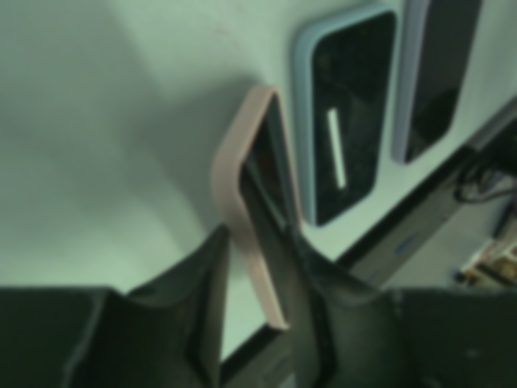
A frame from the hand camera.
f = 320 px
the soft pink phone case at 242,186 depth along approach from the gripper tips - 7 millimeters
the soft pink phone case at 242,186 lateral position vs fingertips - 6 millimeters to the left
